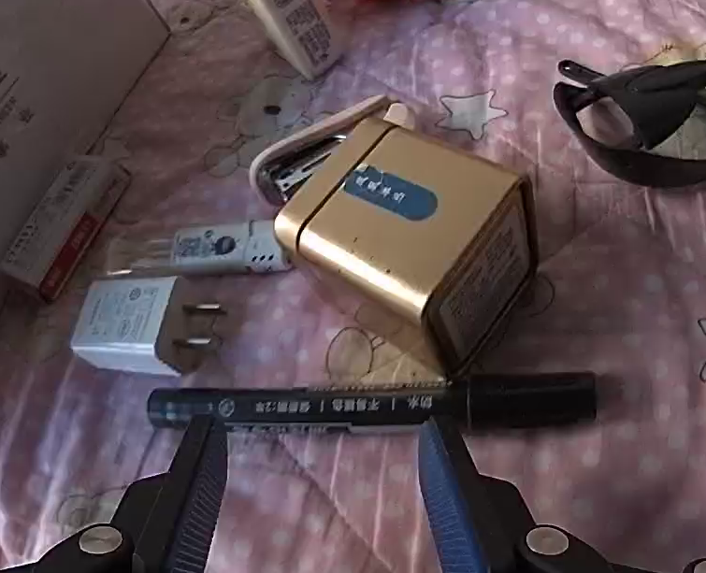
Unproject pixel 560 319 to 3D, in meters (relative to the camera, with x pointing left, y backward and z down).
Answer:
(-0.060, -0.159, 0.009)

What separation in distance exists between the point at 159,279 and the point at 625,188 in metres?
0.159

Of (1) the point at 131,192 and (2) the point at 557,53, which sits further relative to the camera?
(1) the point at 131,192

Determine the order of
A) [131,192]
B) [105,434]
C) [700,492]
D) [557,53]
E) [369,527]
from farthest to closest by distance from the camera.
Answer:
[131,192], [557,53], [105,434], [369,527], [700,492]

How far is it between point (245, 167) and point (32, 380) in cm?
12.8

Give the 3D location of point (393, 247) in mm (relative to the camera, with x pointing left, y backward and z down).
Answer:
(-9, -134, -9)

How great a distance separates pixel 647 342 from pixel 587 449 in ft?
0.114

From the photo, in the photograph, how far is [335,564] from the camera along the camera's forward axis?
0.144 meters

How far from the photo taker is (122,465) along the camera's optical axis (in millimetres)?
180

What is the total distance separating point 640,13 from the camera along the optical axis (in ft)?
0.674

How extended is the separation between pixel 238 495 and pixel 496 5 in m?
0.224

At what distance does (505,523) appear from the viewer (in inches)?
3.35

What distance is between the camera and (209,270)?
205 millimetres

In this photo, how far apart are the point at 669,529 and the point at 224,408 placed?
0.130 metres

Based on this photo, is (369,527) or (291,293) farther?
(291,293)

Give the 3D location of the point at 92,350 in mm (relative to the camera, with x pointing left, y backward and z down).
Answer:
(91, -187, 23)

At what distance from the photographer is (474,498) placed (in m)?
0.092

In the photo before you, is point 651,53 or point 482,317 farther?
point 651,53

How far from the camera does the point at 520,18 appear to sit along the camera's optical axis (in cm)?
22.4

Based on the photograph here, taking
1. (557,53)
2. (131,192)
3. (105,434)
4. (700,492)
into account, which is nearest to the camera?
(700,492)

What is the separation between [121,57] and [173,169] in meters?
0.096

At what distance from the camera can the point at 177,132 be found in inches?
10.26

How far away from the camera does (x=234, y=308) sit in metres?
0.198
